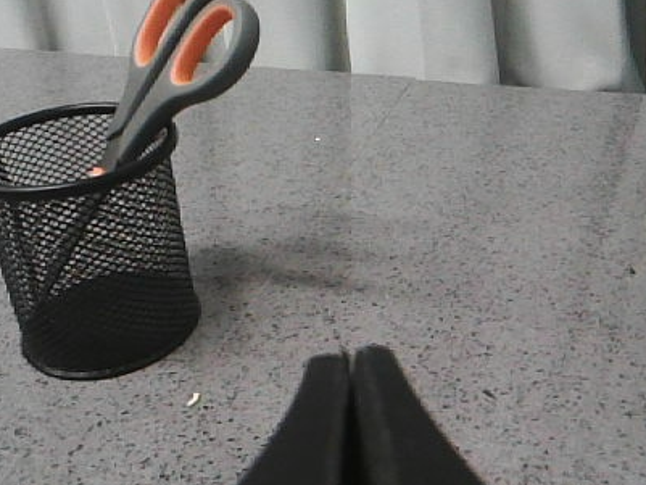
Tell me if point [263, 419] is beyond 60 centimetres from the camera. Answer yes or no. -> No
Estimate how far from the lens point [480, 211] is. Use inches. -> About 18.3 inches
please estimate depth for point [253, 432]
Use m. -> About 0.326 metres
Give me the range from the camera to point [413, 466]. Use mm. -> About 82 millimetres
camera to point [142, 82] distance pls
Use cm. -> About 35.5 centimetres
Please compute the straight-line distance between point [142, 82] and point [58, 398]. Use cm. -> About 14.2 centimetres
